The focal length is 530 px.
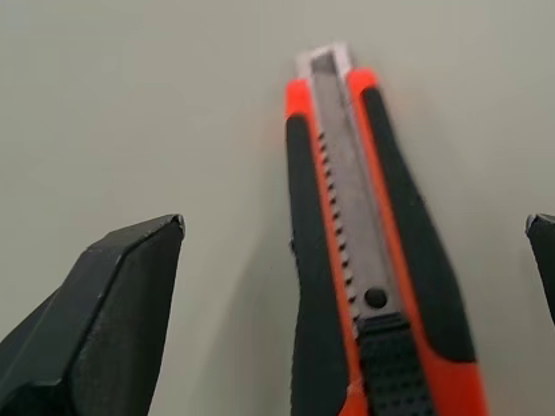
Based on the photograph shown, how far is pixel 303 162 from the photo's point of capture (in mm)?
146

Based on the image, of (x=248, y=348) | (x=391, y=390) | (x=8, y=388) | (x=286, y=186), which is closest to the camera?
(x=8, y=388)

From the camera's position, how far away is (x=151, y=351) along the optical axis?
0.08 meters

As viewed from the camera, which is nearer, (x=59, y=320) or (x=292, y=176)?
(x=59, y=320)

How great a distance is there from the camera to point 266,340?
0.12 m

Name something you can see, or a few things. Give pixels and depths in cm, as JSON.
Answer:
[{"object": "orange-black utility knife", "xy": [347, 246], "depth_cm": 12.5}]

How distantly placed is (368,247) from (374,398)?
0.120 feet

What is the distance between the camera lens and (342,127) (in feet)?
0.50

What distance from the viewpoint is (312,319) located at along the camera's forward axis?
115 millimetres

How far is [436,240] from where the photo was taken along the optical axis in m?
0.12

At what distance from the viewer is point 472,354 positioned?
0.10 metres

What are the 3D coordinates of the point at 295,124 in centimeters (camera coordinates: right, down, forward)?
(0.5, -2.5, 15.6)

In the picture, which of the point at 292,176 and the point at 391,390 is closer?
the point at 391,390

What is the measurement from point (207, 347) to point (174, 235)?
39 mm

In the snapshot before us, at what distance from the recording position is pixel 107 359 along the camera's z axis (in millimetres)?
68

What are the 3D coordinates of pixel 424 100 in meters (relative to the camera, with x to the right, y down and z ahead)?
(0.048, -0.035, 0.170)

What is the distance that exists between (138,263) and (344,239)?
5.9 cm

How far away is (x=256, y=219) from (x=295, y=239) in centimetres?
2.3
